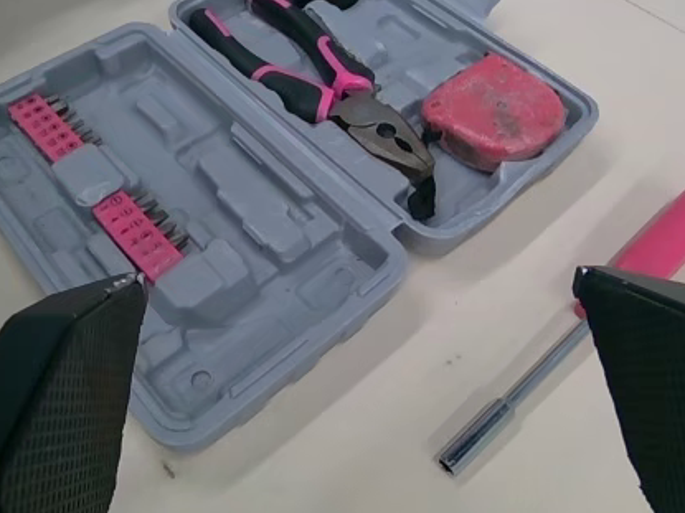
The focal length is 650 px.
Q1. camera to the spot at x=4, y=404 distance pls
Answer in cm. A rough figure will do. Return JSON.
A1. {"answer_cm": 6}

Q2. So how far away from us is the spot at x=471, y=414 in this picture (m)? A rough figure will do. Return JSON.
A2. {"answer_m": 0.25}

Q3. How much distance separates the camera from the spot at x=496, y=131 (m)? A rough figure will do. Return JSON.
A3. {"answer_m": 0.30}

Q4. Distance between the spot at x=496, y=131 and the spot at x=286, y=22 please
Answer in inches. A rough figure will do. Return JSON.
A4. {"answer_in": 5}

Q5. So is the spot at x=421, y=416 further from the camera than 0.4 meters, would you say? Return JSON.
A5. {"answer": false}

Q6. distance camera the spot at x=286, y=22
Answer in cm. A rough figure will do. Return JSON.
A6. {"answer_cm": 34}

